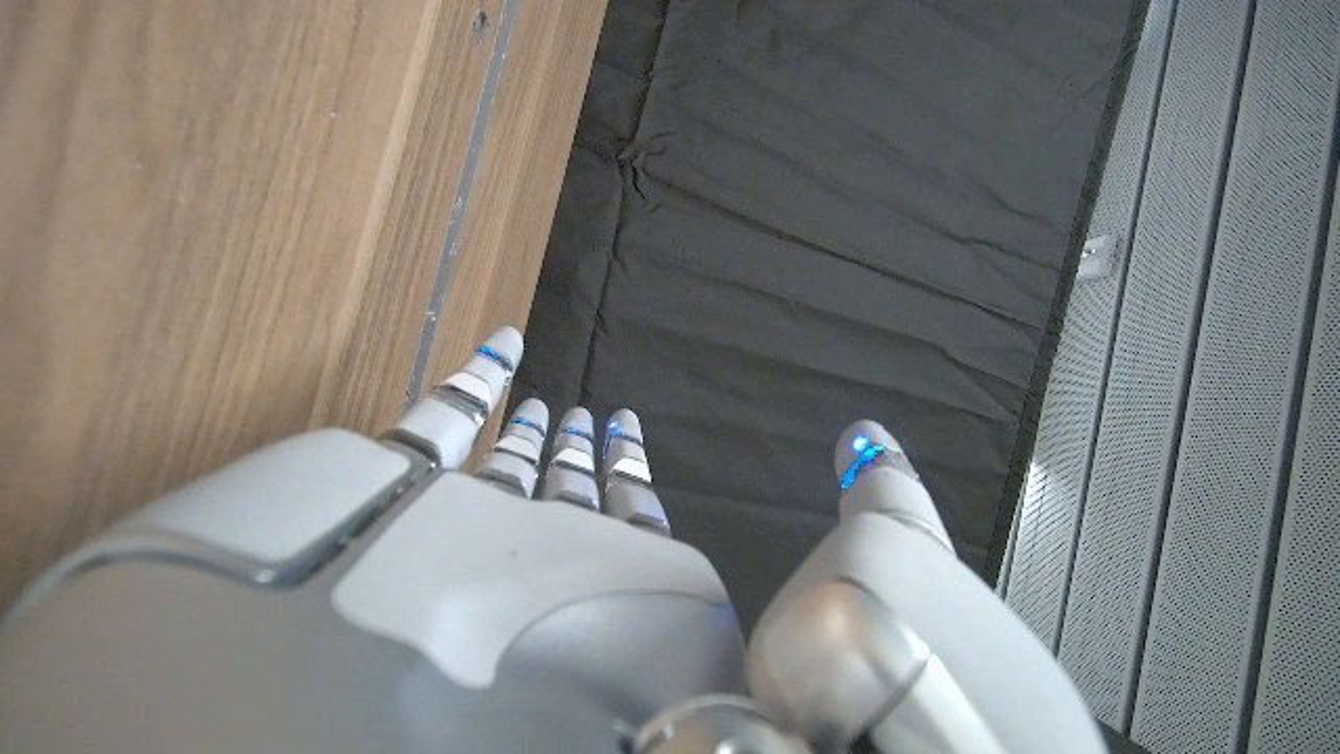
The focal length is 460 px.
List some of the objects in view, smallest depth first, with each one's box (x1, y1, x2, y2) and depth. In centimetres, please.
1. black fabric sheet: [513, 0, 1133, 626]; 69.6 cm
2. grey perforated metal panel: [1059, 0, 1250, 729]; 122.2 cm
3. grey perforated metal panel: [1007, 0, 1175, 651]; 138.1 cm

